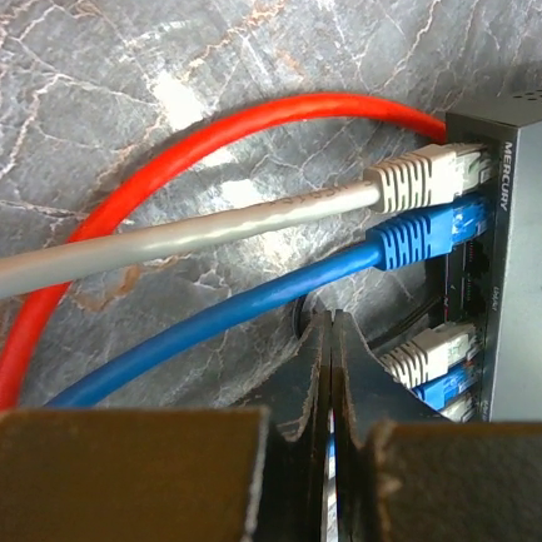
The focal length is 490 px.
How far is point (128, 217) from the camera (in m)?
0.112
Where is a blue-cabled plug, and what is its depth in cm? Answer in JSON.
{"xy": [426, 233], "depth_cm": 12.9}
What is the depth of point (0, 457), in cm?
3.2
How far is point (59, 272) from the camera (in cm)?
8.4
